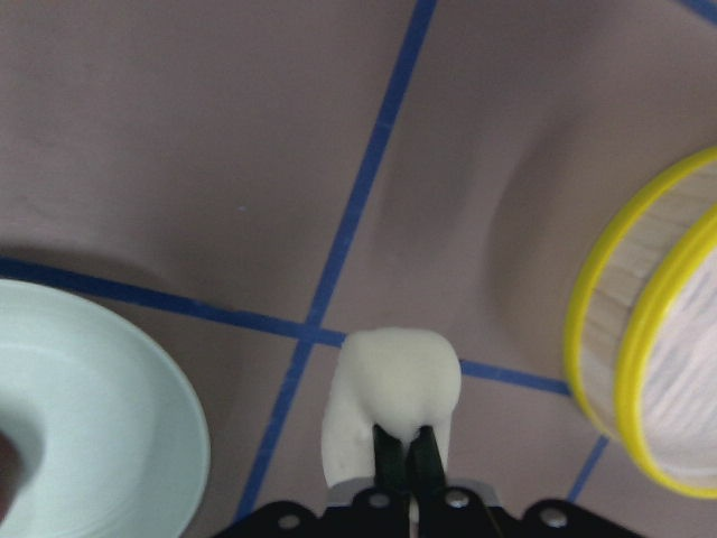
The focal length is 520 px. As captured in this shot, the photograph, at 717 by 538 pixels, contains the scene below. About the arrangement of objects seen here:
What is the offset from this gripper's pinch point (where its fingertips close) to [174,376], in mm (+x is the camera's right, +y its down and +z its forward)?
(-107, -4, 100)

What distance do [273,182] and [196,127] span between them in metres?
0.045

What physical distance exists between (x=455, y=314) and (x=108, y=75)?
0.222 m

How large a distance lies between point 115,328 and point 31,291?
40 mm

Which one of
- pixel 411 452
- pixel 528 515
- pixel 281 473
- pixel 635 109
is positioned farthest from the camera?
pixel 281 473

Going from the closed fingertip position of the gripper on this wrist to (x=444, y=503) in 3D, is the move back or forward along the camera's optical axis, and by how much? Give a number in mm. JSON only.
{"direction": "back", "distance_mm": 49}

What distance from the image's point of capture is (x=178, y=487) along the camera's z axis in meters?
0.291

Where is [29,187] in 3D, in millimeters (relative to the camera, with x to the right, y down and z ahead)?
(-154, -37, 239)

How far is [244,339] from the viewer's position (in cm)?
28.8

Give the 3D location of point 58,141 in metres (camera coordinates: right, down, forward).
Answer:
(-0.139, -0.057, 0.235)

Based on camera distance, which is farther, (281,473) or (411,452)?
(281,473)

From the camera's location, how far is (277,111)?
0.828 ft

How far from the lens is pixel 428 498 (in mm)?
117

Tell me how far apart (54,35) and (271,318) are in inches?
6.54

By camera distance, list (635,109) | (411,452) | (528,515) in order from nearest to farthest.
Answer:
1. (528,515)
2. (411,452)
3. (635,109)

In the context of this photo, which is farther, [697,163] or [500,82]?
[697,163]

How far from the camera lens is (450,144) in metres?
0.279

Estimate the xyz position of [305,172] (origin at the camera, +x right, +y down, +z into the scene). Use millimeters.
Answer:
(-30, -49, 266)

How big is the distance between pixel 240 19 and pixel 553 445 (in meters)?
0.338

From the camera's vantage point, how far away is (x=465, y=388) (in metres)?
0.337

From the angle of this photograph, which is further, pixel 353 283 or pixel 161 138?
pixel 353 283

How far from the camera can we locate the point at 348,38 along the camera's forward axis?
24.9cm

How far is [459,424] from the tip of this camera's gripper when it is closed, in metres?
0.198

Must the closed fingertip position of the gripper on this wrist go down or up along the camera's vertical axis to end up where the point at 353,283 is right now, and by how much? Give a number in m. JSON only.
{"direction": "up", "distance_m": 0.050}

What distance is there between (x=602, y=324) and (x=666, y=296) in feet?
0.151

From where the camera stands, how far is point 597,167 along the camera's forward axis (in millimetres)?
304

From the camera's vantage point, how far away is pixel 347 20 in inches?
9.69
